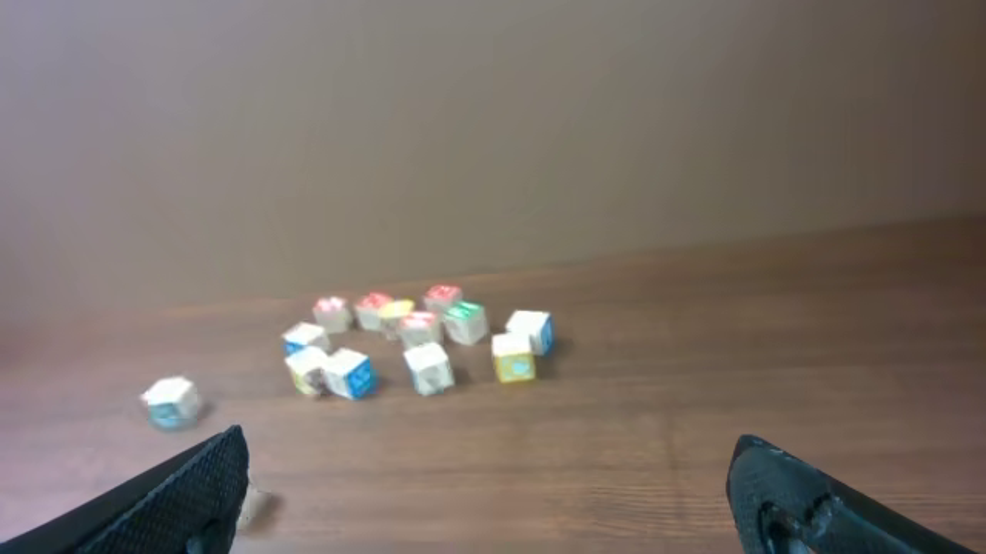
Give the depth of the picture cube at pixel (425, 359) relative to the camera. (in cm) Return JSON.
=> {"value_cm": 43.3}
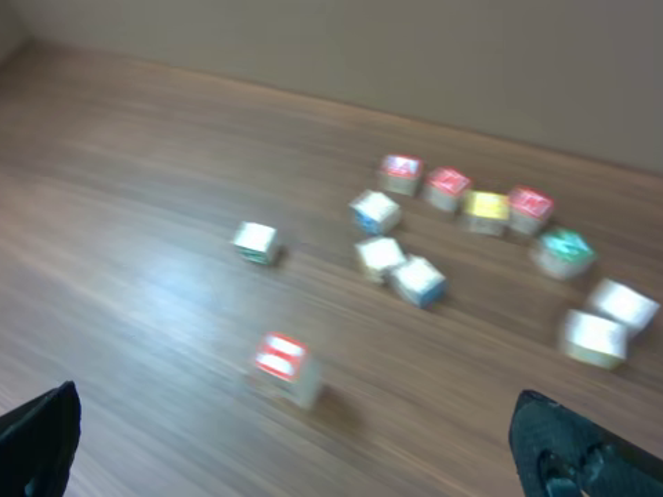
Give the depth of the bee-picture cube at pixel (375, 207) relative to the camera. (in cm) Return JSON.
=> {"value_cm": 46.7}
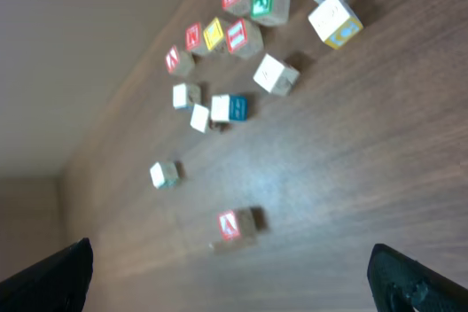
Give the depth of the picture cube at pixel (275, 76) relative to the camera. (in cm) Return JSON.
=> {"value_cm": 29.5}
